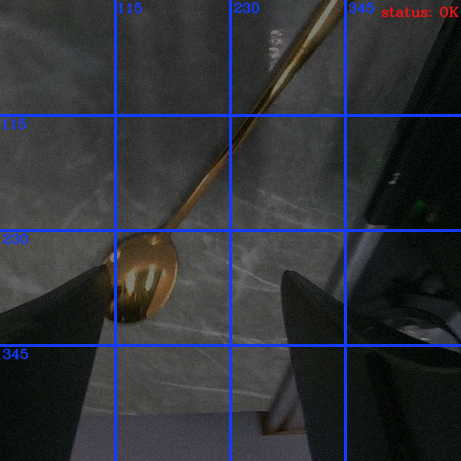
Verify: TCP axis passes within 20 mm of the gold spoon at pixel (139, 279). No.
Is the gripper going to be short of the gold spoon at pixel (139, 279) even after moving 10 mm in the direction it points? Yes.
